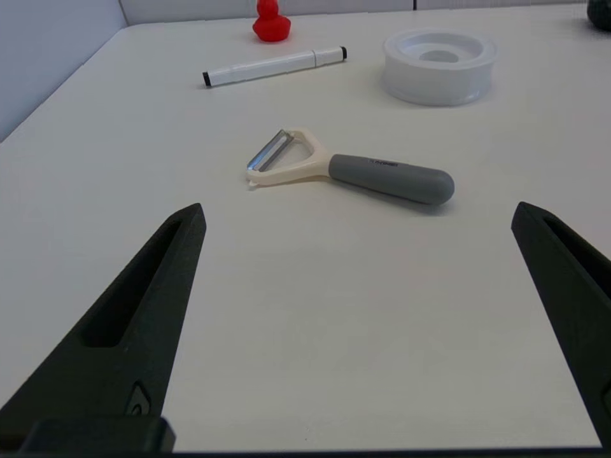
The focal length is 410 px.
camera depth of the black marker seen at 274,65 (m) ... 0.440
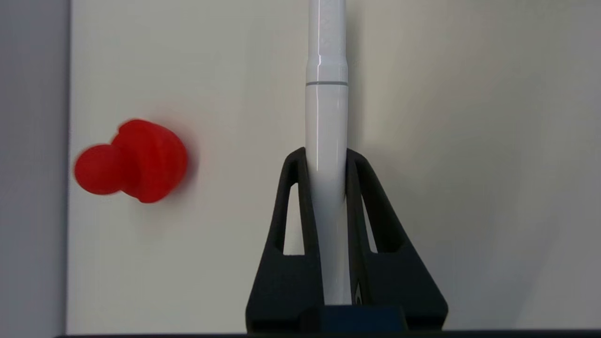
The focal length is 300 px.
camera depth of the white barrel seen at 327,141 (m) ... 0.117
